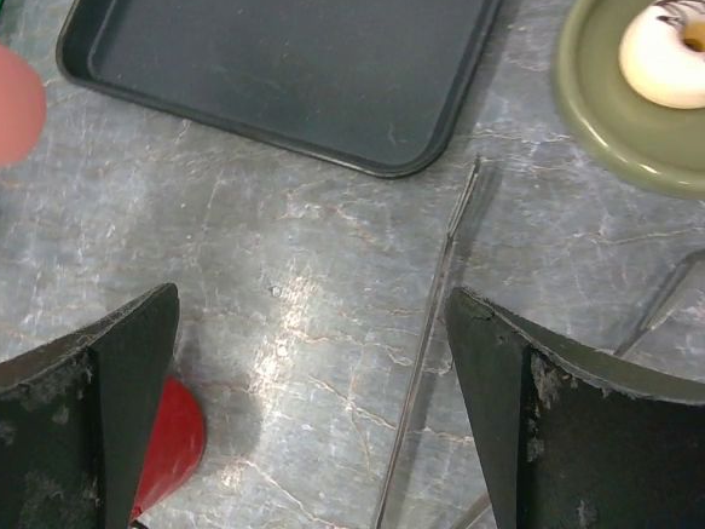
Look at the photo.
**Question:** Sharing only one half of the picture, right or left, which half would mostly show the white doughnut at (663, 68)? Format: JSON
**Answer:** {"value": "right"}

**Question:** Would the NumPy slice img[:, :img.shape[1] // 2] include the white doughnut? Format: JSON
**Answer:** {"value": "no"}

